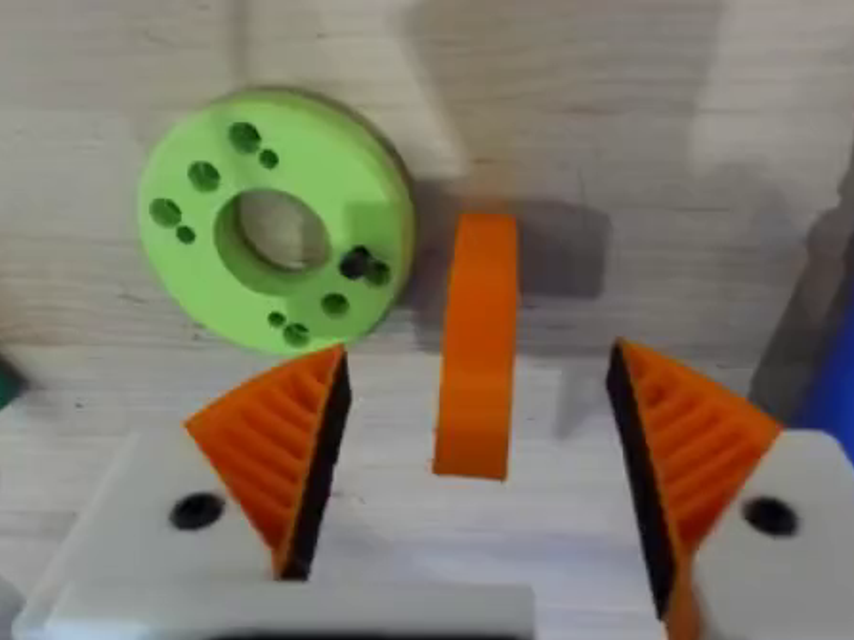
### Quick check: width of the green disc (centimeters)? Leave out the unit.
8.8

